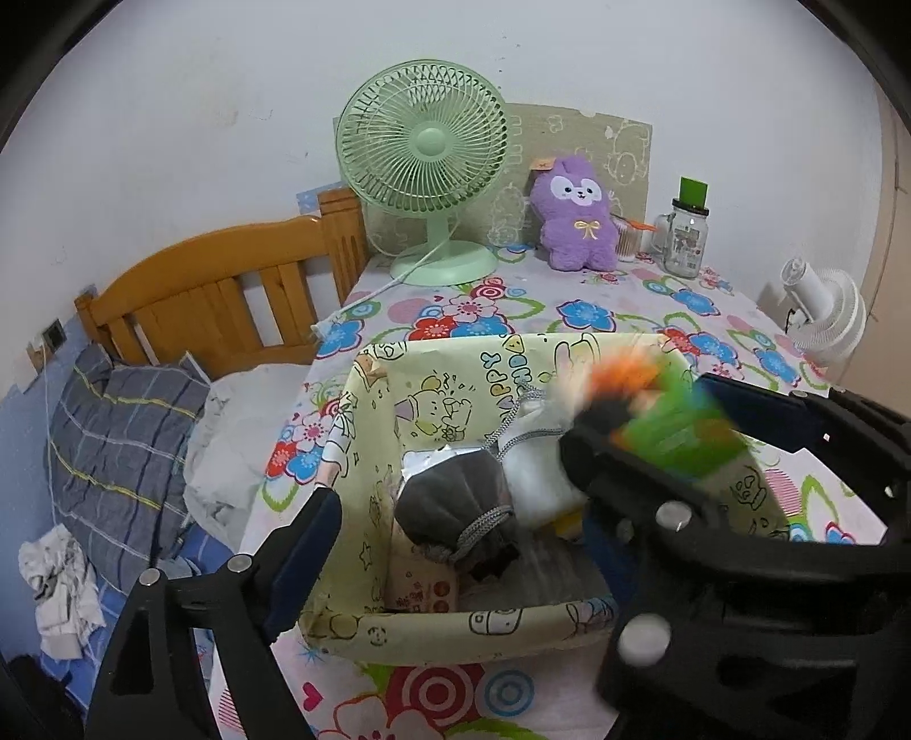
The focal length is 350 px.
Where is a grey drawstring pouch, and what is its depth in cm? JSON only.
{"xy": [454, 510], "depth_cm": 15.3}
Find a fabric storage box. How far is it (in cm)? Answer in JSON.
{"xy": [428, 394], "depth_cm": 21.1}
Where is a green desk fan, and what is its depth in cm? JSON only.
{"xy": [422, 137], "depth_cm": 31.1}
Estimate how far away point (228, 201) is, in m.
0.505
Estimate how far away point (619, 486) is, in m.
0.077
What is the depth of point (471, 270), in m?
0.496
